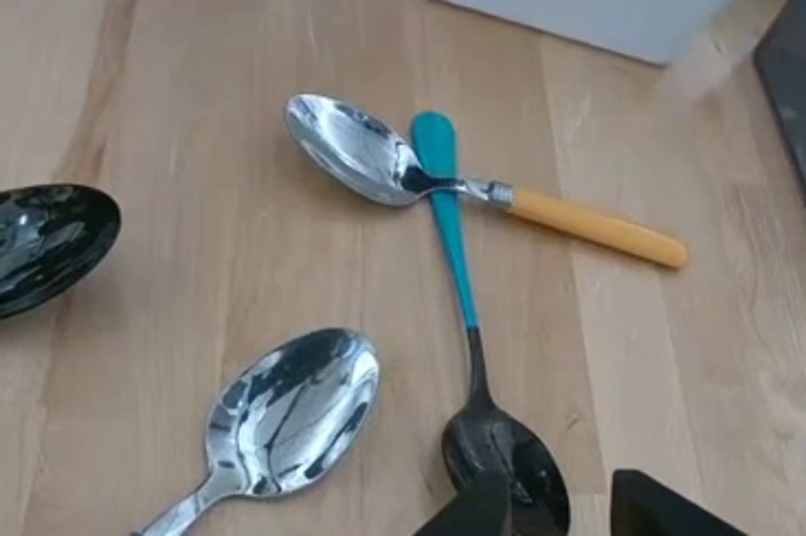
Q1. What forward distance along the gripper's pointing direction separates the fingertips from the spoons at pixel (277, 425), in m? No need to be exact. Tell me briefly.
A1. Looks like 0.10 m.

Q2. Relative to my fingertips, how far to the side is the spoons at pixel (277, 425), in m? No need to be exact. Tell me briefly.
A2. About 0.07 m to the left, I think.

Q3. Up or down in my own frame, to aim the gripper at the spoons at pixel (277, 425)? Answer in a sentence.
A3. It's down.

